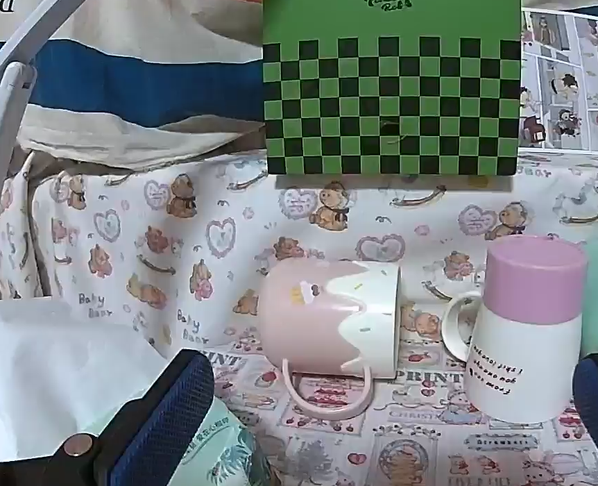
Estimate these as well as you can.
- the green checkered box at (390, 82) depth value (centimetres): 25.7
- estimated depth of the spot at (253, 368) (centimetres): 32.2
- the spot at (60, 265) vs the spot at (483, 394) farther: spot at (60, 265)
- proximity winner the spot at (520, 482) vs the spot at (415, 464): spot at (520, 482)
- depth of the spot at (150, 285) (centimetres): 38.9
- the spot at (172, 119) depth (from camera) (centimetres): 36.6
